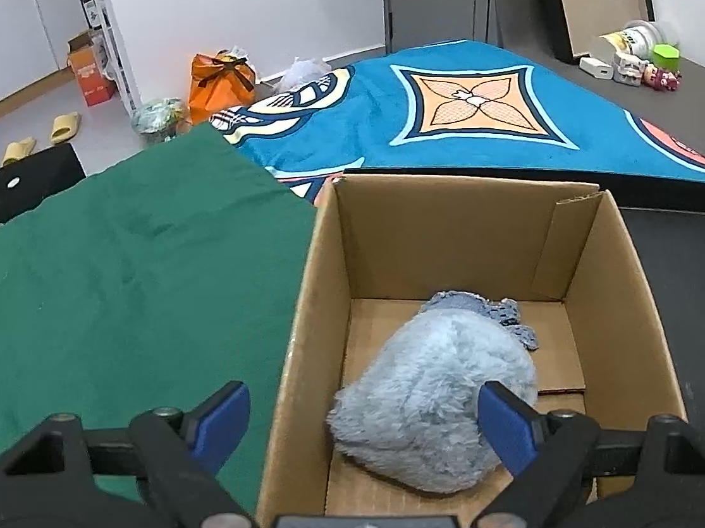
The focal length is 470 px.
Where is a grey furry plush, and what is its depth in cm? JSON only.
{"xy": [404, 420], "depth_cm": 17.7}
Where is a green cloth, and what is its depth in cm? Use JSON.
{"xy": [148, 286], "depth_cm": 34.6}
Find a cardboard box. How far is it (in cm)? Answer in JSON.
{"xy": [98, 90], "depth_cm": 160.7}
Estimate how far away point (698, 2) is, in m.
0.627
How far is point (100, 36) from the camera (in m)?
1.378
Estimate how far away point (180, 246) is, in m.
0.374
